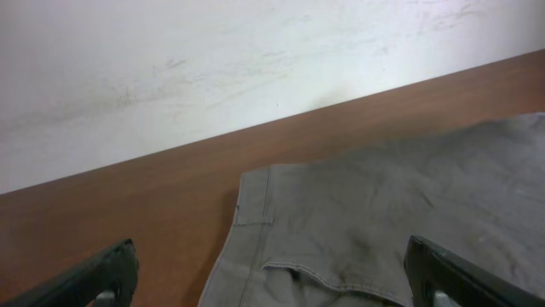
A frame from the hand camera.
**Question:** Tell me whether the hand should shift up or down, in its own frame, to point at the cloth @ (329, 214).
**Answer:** It's down in the gripper's frame.

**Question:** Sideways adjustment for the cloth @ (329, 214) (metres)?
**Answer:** My estimate is 0.072 metres right.

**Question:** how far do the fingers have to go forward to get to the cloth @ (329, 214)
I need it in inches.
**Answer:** Around 8.2 inches forward.

